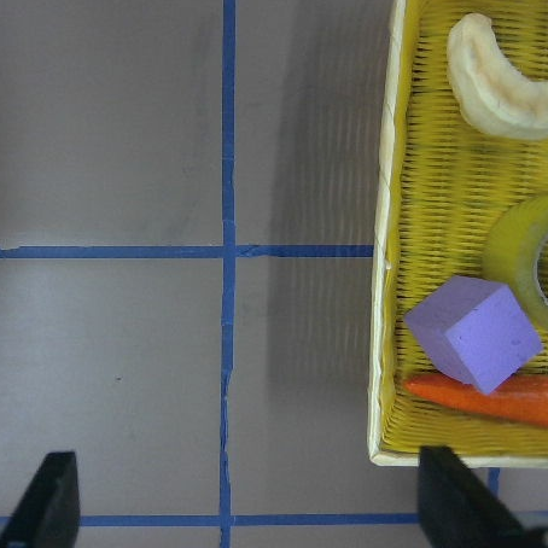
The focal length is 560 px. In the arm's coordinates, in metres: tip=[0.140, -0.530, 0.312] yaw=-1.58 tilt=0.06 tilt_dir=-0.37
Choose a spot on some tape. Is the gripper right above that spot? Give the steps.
Tape: at (518, 239)
Going straight down, the gripper lands at: (212, 312)
Error right in the image: about 0.230 m
Error up in the image: about 0.057 m
Image right, in the arm's axes = (cos(yaw), sin(yaw)) = (cos(-1.58), sin(-1.58)) = (-0.009, -1.000)
Image up, in the arm's axes = (-sin(yaw), cos(yaw)) = (1.000, -0.009)
Move = error right * image right + error up * image up = 0.230 * (-0.009, -1.000) + 0.057 * (1.000, -0.009) = (0.055, -0.231) m
Goal = tip + move = (0.140, -0.530) + (0.055, -0.231) = (0.195, -0.761) m
Distance to move = sqrt(0.055^2 + (-0.231)^2) = 0.237 m
Lined up (within 0.02 m)? 0.237 >= 0.02, so no
